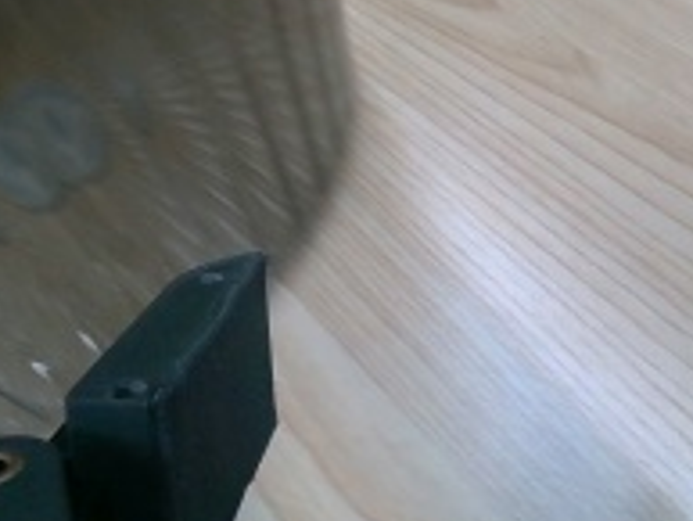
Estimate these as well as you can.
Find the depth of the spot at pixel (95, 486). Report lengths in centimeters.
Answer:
7.1 cm
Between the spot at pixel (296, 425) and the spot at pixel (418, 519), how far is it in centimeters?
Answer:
3.1 cm
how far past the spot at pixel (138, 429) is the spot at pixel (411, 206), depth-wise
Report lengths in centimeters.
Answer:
11.1 cm
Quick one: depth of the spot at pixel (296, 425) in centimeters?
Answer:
15.8 cm
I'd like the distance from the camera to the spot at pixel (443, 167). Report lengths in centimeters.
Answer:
18.5 cm
